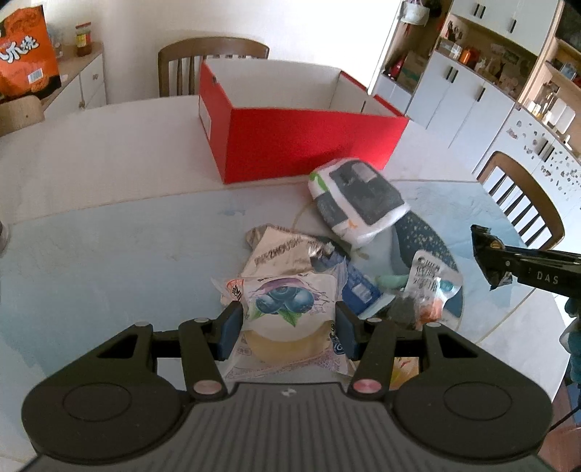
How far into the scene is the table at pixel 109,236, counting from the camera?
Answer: Approximately 25.4 cm
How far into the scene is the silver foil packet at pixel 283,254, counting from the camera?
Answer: Approximately 23.6 cm
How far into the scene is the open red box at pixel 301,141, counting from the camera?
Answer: Approximately 32.6 cm
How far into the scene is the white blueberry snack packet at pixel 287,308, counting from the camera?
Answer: Approximately 13.7 cm
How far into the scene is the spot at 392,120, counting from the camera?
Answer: Approximately 35.0 cm
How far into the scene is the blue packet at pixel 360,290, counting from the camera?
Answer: Approximately 24.3 cm
